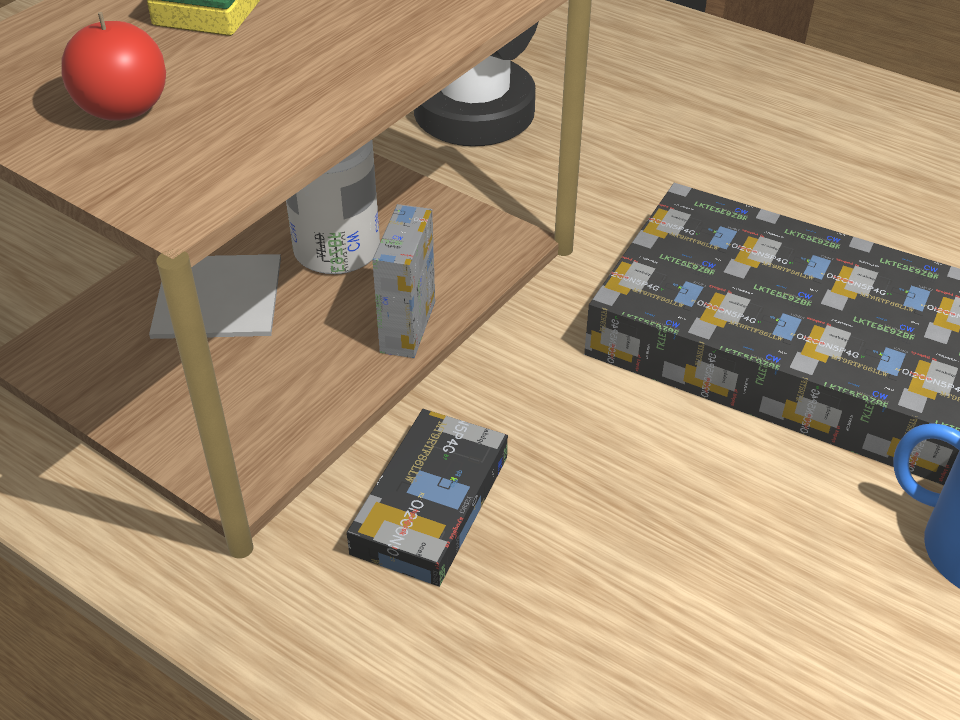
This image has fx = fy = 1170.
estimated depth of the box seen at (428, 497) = 796 millimetres
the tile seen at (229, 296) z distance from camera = 954 millimetres
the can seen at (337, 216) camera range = 935 millimetres
